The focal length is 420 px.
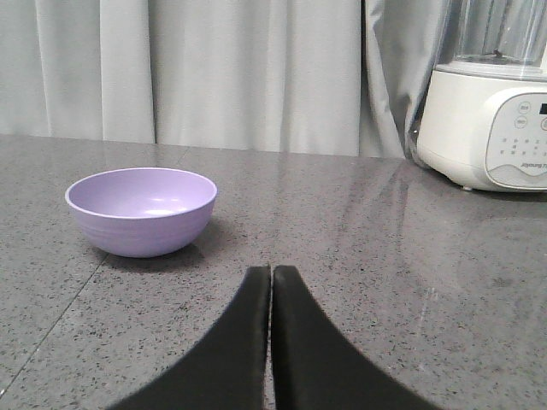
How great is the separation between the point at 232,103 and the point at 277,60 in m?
0.11

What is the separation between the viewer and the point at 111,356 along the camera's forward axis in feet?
0.90

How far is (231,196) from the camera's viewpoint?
1.833 ft

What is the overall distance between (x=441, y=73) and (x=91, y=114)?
60.0cm

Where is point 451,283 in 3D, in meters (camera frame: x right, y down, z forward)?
(0.162, 0.084, 0.388)

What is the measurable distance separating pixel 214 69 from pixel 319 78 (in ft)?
0.61

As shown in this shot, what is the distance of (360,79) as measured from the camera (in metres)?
0.76

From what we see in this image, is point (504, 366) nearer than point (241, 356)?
No

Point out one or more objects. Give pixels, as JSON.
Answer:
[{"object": "bowl", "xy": [141, 211]}]

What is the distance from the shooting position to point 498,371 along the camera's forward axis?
0.934 ft

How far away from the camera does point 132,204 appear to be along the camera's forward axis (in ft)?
1.46

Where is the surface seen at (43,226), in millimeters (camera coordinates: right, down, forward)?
(-237, 36, 440)

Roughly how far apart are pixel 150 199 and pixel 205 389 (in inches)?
16.11

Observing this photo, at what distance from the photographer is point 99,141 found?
77.3 centimetres

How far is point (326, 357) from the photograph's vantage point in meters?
0.07

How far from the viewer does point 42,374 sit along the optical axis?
10.15 inches

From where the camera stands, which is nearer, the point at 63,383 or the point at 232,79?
the point at 63,383
